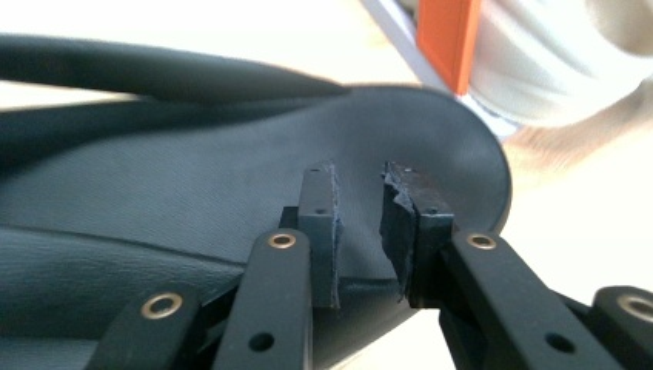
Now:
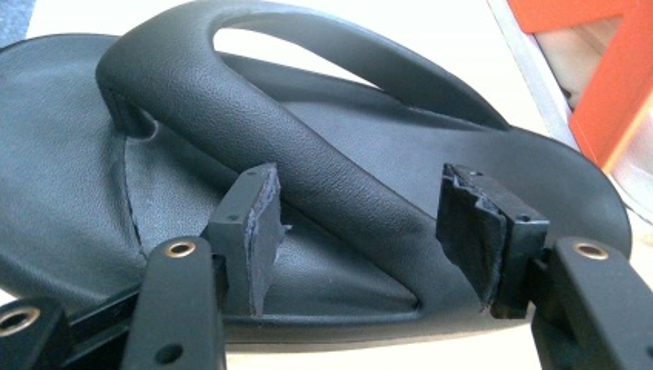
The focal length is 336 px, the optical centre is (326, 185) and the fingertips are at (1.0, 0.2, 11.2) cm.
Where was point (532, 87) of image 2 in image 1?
[373, 14]
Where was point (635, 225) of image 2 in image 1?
[504, 135]
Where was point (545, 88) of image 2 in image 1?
[386, 12]
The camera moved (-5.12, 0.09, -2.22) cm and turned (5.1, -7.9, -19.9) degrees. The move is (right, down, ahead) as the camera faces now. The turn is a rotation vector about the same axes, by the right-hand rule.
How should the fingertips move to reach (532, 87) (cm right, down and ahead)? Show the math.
Same point in image 1: (373, 14)
Lens distortion: small
With the camera's turn undone = (373, 14) rotated by (-5.1, 7.9, 19.9) degrees = (469, 77)
Shift in x = 469 - 532 = -63 px
Pixels from centre = 469 - 326 = 143 px
Depth = (focal length * move right - pixels from centre * move ahead) / shift = (336 * (-5.12) - 143 * (-2.22)) / (-63) = (-1720.32 - (-317.46)) / (-63) = -1402.86 / (-63) = 22.3 cm
Right of the camera ≈ 13.8 cm
Down from the camera ≈ -6.6 cm
From the fingertips = (right, down, depth) - fingertips = (13.8, -6.6, 22.3) - (1.0, 0.2, 11.2) = (12.8, -6.8, 11.1) cm
Between the fingers? no
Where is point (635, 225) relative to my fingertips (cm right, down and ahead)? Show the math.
Same point in image 1: (504, 135)
Lens distortion: small
With the camera's turn undone = (504, 135) rotated by (-5.1, 7.9, 19.9) degrees = (569, 239)
Shift in x = 569 - 635 = -66 px
Pixels from centre = 569 - 326 = 243 px
Depth = (focal length * move right - pixels from centre * move ahead) / shift = (336 * (-5.12) - 243 * (-2.22)) / (-66) = (-1720.32 - (-539.46)) / (-66) = -1180.86 / (-66) = 17.9 cm
Right of the camera ≈ 16.6 cm
Down from the camera ≈ 2.2 cm
From the fingertips = (right, down, depth) - fingertips = (16.6, 2.2, 17.9) - (1.0, 0.2, 11.2) = (15.6, 2.0, 6.7) cm
Between the fingers? no
